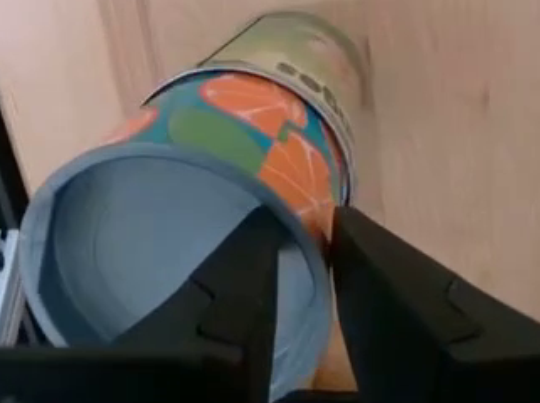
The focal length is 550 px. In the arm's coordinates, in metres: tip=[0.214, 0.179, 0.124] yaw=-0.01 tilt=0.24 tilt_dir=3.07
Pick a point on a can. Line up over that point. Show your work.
Can: at (209, 198)
Where the gripper would land: (312, 230)
Gap right in the image ≈ -0.019 m
Gap up in the image ≈ 0.009 m
Image right, in the arm's axes = (cos(yaw), sin(yaw)) = (cos(-0.01), sin(-0.01)) = (1.000, -0.010)
Image up, in the arm's axes = (-sin(yaw), cos(yaw)) = (0.010, 1.000)
Move = gap right * image right + gap up * image up = -0.019 * (1.000, -0.010) + 0.009 * (0.010, 1.000) = (-0.019, 0.009) m
New position = tip + move = (0.214, 0.179) + (-0.019, 0.009) = (0.195, 0.188) m
Length of the move = sqrt((-0.019)^2 + 0.009^2) = 0.021 m
Lined up to begin with (within 0.02 m)? 0.021 >= 0.02, so no
